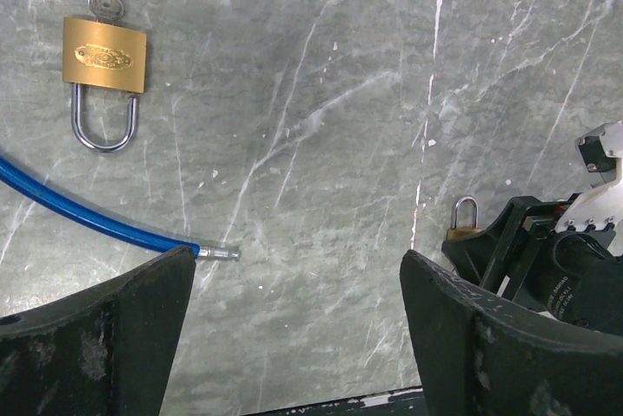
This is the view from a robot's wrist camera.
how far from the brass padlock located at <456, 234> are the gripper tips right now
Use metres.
About 0.279 metres
